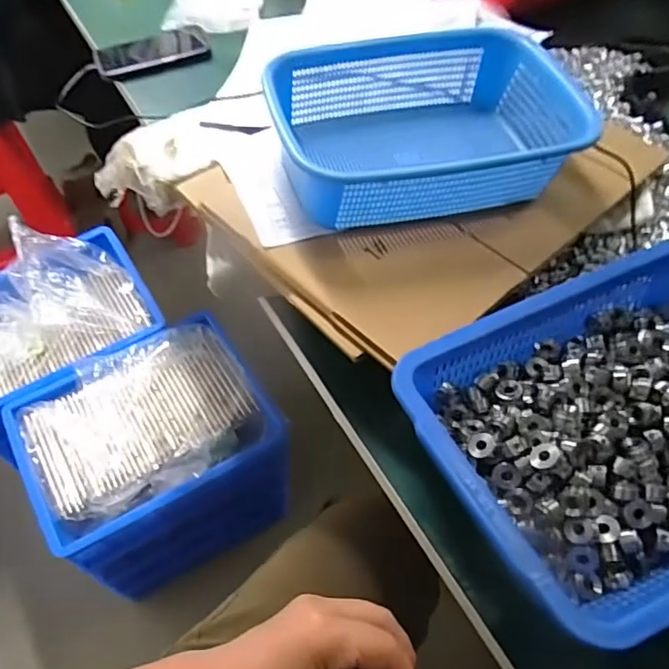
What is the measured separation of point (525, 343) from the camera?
0.483 metres

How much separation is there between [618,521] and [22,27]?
1.271m

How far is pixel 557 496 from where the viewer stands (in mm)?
391

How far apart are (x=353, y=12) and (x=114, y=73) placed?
34.7cm

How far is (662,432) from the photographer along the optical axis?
428 mm

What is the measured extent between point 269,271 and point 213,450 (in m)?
0.411

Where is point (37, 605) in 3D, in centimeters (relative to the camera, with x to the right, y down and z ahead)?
(-69.9, 63.7, 108.2)

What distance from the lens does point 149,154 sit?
65.4 centimetres

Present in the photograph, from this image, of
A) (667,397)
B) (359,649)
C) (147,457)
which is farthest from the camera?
(147,457)

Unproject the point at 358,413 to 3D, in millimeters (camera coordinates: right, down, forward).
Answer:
(19, 78, 500)

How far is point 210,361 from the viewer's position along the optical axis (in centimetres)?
91.3

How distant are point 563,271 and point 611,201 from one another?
0.079 metres

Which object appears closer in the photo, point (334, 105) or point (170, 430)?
point (334, 105)

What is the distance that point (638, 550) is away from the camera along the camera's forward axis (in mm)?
390

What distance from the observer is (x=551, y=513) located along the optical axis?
14.90 inches

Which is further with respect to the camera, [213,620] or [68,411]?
[68,411]

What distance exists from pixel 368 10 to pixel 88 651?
1.339 meters

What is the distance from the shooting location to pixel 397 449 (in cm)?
48.9

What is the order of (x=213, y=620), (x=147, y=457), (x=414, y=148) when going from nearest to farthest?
(x=213, y=620), (x=414, y=148), (x=147, y=457)

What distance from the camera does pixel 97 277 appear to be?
1022 millimetres

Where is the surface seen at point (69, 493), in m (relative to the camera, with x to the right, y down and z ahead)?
(-0.421, 0.253, 0.766)

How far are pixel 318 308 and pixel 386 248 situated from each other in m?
0.095

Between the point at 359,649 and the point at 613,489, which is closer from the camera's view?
the point at 359,649
